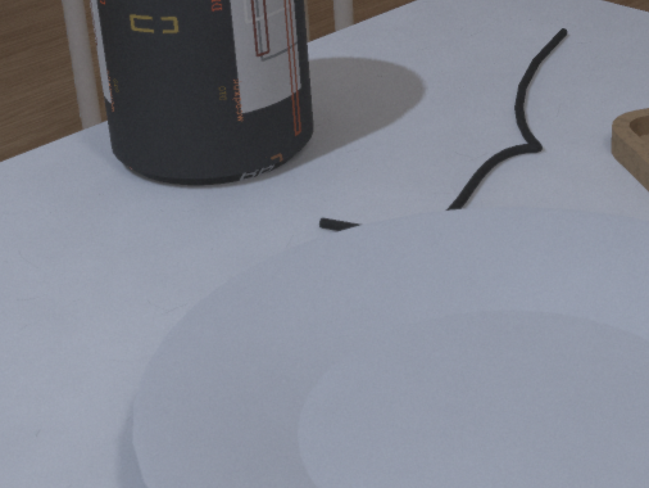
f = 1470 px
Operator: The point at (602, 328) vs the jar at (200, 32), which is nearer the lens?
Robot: The point at (602, 328) is the nearer one.
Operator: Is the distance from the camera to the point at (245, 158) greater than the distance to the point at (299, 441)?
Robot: yes
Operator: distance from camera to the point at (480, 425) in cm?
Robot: Roughly 44.7 cm.
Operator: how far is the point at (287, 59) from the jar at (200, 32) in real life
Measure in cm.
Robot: Close to 4.3 cm.
